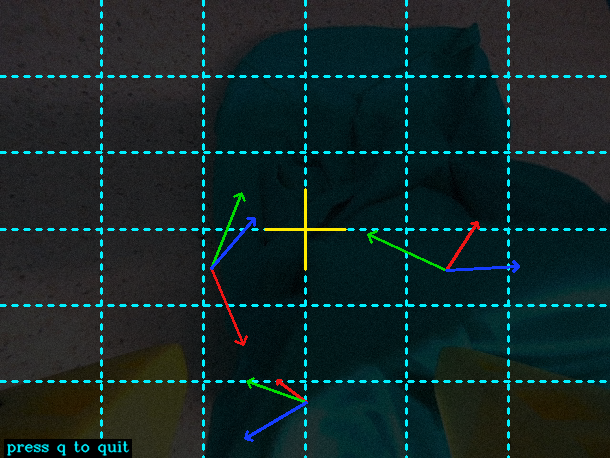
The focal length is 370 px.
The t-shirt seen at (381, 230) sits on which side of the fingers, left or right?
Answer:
right
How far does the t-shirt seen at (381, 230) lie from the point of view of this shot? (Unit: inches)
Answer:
7.6
